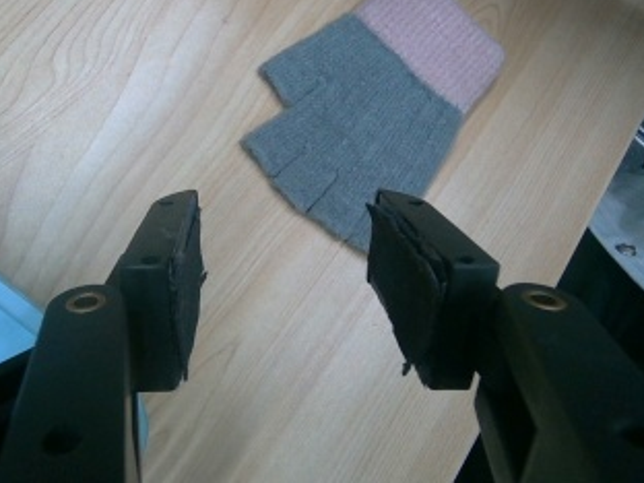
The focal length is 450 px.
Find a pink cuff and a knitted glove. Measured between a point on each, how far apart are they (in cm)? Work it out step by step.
Pink cuff: pixel (415, 17), depth ≈ 26.7 cm
Knitted glove: pixel (382, 81), depth ≈ 25.0 cm
Difference across the image ≈ 5.1 cm
Depth difference = 26.7 − 25.0 = 1.7 cm
Total distance = √(difference across the image² + depth difference²) = √(5.1² + 1.7²) = 5.4 cm
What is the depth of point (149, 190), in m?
0.218
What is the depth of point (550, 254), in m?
0.251
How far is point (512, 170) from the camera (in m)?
0.258
